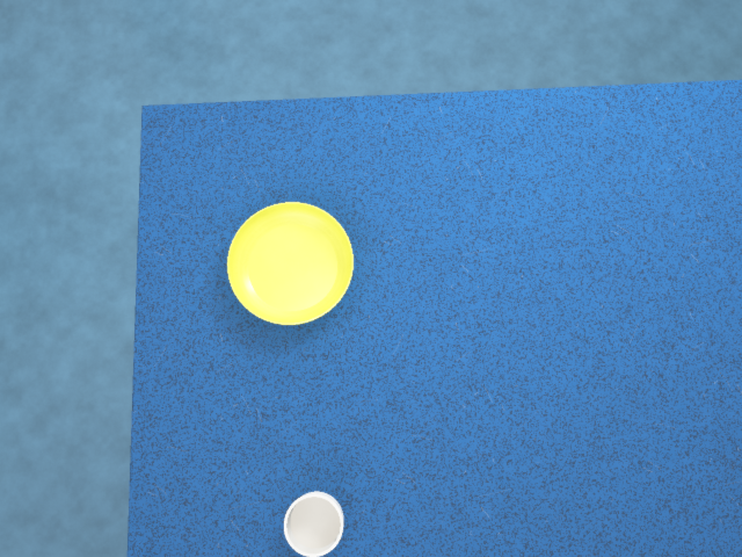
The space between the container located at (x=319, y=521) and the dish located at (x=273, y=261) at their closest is 17.7cm.
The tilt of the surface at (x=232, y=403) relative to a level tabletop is 0°.
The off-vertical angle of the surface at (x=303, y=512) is 90°.
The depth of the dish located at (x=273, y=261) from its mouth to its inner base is 2.3cm.
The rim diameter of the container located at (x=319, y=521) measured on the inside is 5.5cm.
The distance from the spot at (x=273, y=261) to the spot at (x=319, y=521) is 28.7cm.
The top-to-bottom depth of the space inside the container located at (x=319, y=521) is 2.6cm.
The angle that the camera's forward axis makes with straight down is 13°.
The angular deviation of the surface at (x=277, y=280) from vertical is 90°.
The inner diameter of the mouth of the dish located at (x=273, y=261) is 13.7cm.
